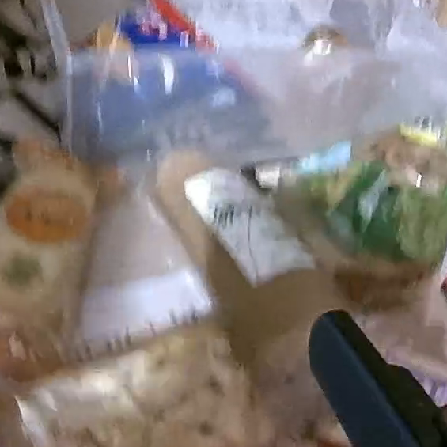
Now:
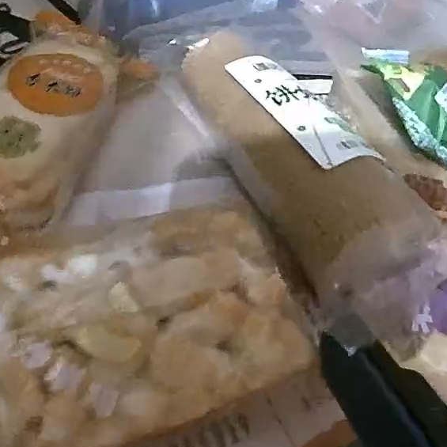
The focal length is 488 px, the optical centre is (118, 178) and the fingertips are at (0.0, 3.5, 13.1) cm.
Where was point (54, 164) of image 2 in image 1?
[57, 291]
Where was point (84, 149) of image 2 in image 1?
[78, 269]
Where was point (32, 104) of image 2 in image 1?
[31, 237]
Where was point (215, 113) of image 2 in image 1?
[177, 227]
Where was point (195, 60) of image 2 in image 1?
[159, 181]
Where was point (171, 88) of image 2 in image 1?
[142, 197]
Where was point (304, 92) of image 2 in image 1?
[249, 204]
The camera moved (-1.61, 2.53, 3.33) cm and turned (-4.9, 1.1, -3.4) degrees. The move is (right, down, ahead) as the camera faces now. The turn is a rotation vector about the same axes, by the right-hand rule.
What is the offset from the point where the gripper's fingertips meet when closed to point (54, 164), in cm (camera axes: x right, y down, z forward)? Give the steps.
In image 1: (57, 291)
Lens distortion: small
Corrected for the turn = (57, 291) rotated by (4.9, -1.1, 3.4) degrees = (43, 244)
Shift in y = 244 − 164 = 80 px
Pixels from centre = 244 − 178 = 66 px
Depth = (focal length × move down − pixels from centre × move ahead) / shift = (488 × 2.53 − 66 × 3.33) / 80 = (1234.64 − 219.78) / 80 = 1014.86 / 80 = 12.7 cm
Right of the camera = (x − centre x) × depth / focal length = (54 − 118) × 12.7 / 488 = -1.7 cm
Down from the camera = (y − centre y) × depth / focal length = (164 − 178) × 12.7 / 488 = -0.4 cm
Offset = (right, down, depth) − fingertips = (-1.7, -0.4, 12.7) − (0.0, 3.5, 13.1) = (-1.7, -3.9, -0.4) cm
Would closing now pinch that exact spot? no
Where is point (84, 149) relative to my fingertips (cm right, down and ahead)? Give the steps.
In image 1: (78, 269)
Lens distortion: small
Corrected for the turn = (78, 269) rotated by (4.9, -1.1, 3.4) degrees = (65, 224)
Shift in y = 224 − 149 = 75 px
Pixels from centre = 224 − 178 = 46 px
Depth = (focal length × move down − pixels from centre × move ahead) / shift = (488 × 2.53 − 46 × 3.33) / 75 = (1234.64 − 153.18) / 75 = 1081.46 / 75 = 14.4 cm
Right of the camera = (x − centre x) × depth / focal length = (84 − 118) × 14.4 / 488 = -1.0 cm
Down from the camera = (y − centre y) × depth / focal length = (149 − 178) × 14.4 / 488 = -0.9 cm
Offset = (right, down, depth) − fingertips = (-1.0, -0.9, 14.4) − (0.0, 3.5, 13.1) = (-1.0, -4.4, 1.3) cm
Would closing now pinch that exact spot? no
